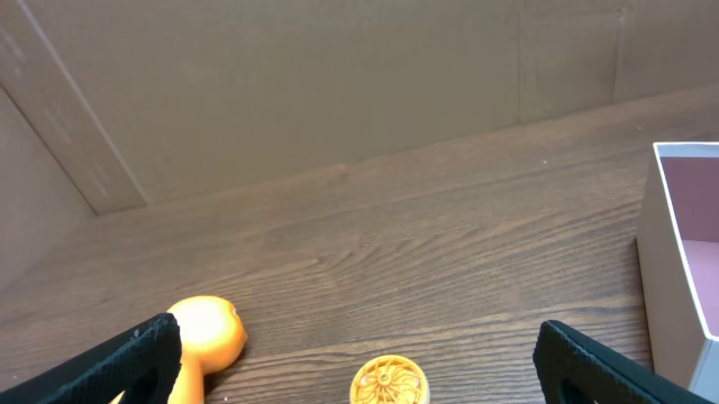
To grasp the yellow disc at x=390, y=379, the jaws have to slide right.
Along the gripper's pointing direction, the yellow disc at x=390, y=379 lies ahead of the fingertips by nine centimetres.
Projected onto the approach axis, the distance from the fingertips to the orange toy at x=214, y=336 comes to thirteen centimetres.
To line the gripper up with the orange toy at x=214, y=336, it needs to move eleven centimetres left.
